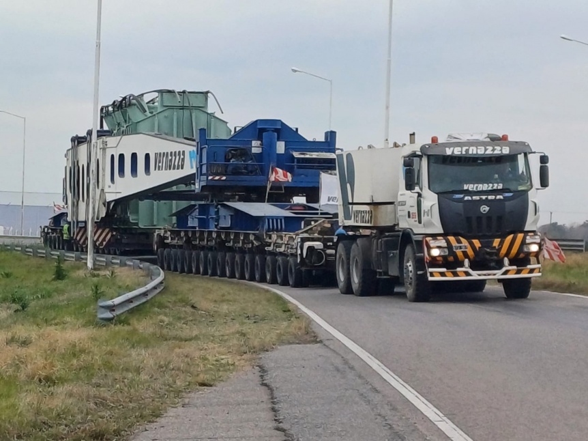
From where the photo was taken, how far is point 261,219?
101 ft

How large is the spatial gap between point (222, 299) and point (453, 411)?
14.1m

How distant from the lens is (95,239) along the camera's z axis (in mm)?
42656

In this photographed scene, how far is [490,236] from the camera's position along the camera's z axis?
19.9 meters

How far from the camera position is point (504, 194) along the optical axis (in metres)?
19.8

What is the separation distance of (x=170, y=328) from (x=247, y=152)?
1744 cm

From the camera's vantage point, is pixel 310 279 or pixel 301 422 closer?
pixel 301 422

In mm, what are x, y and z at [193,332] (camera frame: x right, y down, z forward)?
(-1417, 1580, 15188)

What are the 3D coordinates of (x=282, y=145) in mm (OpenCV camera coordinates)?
(-343, -2298, 32875)

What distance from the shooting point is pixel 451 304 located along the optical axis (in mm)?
19625

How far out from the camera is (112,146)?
127ft

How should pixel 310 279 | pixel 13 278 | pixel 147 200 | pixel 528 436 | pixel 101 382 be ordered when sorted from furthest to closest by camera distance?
pixel 147 200 > pixel 13 278 > pixel 310 279 > pixel 101 382 > pixel 528 436

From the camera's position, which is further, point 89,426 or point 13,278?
point 13,278

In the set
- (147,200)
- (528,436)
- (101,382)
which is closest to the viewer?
(528,436)

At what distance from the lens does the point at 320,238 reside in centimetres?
2744

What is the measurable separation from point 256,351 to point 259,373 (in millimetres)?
1761

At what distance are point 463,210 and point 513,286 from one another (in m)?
2.01

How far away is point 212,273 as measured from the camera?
35.2 m

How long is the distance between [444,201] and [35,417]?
1239cm

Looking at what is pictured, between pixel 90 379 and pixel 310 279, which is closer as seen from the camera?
pixel 90 379

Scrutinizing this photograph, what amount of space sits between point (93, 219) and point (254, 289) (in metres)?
7.66

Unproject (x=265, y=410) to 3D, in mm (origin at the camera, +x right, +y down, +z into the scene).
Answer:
(-236, 1587, 9008)

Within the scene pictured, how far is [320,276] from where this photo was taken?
29266 mm
